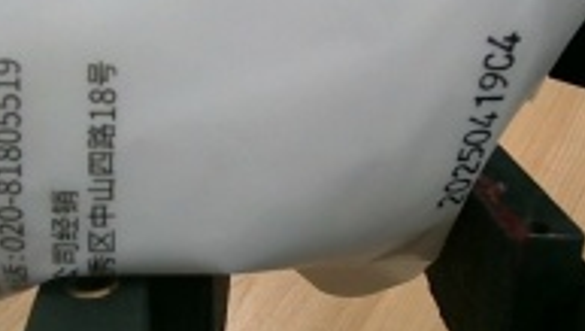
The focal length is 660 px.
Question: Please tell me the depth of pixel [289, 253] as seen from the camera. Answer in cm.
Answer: 7.4 centimetres

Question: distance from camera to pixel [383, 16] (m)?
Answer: 0.064 metres

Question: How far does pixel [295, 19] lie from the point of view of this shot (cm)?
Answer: 6.3 centimetres

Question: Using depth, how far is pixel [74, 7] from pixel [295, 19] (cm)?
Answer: 2.1 centimetres

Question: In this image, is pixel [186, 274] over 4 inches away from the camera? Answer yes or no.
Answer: No

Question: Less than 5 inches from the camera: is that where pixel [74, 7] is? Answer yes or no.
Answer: Yes

